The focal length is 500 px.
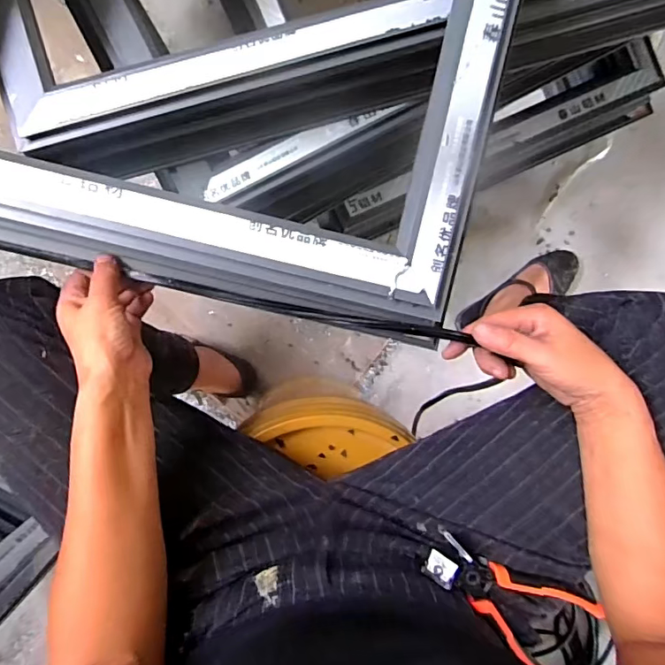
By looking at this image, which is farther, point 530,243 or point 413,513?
point 530,243

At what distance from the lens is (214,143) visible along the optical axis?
51.4 cm

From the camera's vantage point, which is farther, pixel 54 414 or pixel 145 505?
pixel 54 414

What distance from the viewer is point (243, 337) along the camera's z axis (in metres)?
0.915

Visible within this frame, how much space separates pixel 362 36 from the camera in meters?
0.462

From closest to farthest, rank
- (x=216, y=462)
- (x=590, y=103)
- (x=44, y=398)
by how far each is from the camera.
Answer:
(x=44, y=398) < (x=216, y=462) < (x=590, y=103)

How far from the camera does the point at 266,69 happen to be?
46.9 cm

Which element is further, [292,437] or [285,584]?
[292,437]

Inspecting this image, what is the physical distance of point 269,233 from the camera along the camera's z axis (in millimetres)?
380

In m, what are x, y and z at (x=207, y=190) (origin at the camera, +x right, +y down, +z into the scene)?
(-0.132, -0.149, 0.525)

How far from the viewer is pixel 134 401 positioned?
39.3 cm

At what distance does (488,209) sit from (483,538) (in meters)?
0.650

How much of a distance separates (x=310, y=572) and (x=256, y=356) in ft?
1.828

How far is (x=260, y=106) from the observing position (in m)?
0.505

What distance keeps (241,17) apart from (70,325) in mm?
554

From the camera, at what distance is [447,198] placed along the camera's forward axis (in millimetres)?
387

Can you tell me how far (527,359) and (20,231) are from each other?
441mm

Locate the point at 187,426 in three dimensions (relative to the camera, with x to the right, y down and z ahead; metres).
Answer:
(-0.143, 0.093, 0.485)

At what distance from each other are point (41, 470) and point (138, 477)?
0.112m

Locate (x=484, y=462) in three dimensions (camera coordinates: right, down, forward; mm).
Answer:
(144, 125, 478)

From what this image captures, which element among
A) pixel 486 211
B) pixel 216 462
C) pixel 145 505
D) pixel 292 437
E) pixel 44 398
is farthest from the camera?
pixel 486 211

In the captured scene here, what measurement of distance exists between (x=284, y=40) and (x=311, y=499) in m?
0.435

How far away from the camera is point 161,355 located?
26.38 inches
